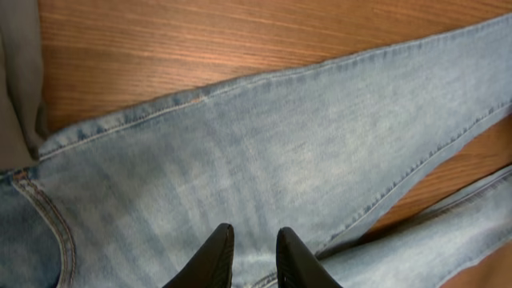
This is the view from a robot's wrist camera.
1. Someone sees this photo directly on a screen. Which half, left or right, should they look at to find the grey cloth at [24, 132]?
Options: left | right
left
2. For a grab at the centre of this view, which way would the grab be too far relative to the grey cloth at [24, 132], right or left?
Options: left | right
right
